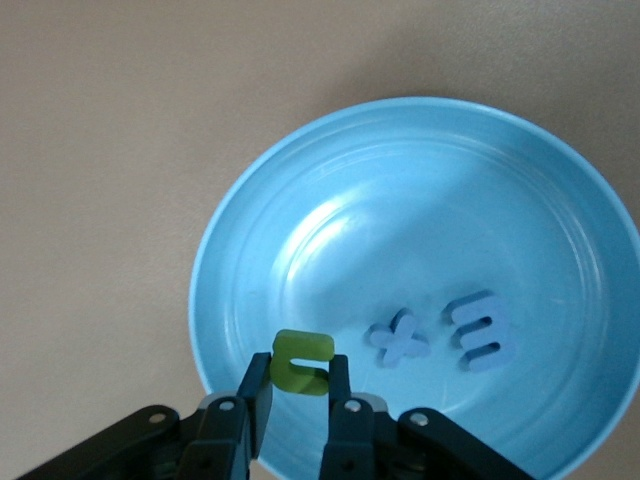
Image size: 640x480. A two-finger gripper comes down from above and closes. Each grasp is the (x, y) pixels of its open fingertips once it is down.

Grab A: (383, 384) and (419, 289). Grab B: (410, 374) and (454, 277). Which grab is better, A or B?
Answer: A

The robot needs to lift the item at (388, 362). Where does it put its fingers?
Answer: [[360, 350], [436, 321]]

